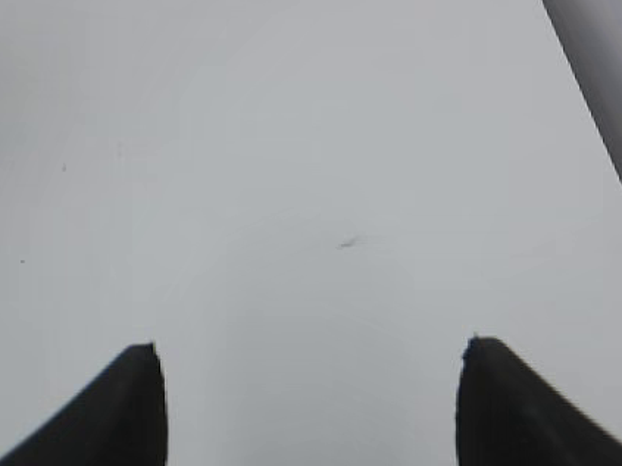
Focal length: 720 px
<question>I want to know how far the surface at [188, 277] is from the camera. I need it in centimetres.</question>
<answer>Roughly 38.7 centimetres from the viewpoint.</answer>
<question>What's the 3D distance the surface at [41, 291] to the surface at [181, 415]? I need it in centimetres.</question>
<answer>That's roughly 10.2 centimetres.</answer>
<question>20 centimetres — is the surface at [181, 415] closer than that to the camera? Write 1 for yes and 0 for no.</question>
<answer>0</answer>
